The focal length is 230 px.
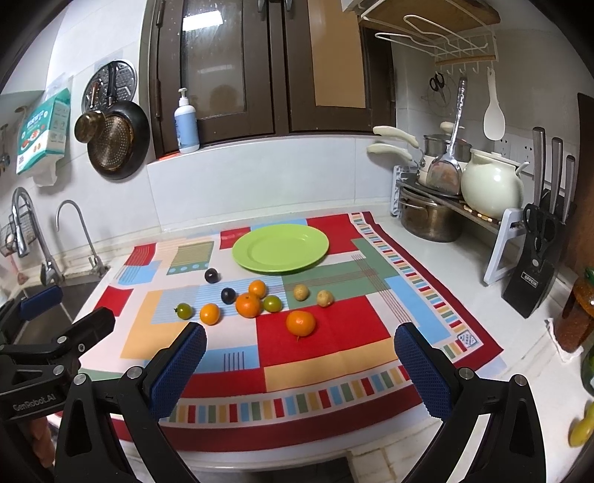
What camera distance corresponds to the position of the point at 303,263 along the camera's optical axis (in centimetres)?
45.1

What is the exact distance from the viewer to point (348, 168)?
60.8 cm

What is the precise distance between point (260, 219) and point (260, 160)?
16.1cm

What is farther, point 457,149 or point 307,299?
point 457,149

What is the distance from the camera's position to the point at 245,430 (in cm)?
19.0

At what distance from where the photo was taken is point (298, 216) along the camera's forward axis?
2.083ft

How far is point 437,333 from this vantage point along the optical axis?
0.939 feet

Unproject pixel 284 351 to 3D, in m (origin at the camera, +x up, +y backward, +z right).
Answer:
(-0.129, -0.289, -0.022)

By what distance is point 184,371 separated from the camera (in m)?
0.079

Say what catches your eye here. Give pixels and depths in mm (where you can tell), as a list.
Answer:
- white kettle (490, 186): 304 mm
- jar (575, 316)
- empty green plate (280, 248): 530 mm
- knife block (538, 275)

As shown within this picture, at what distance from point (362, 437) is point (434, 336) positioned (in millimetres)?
184

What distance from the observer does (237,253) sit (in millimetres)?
494

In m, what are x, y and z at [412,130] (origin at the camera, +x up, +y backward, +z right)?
(0.386, -0.572, 0.347)

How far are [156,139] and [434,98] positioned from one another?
831 mm

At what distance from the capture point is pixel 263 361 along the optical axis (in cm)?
27.6

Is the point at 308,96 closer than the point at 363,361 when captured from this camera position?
No

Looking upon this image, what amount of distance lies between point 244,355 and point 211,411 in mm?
95

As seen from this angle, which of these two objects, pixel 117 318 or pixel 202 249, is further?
pixel 202 249
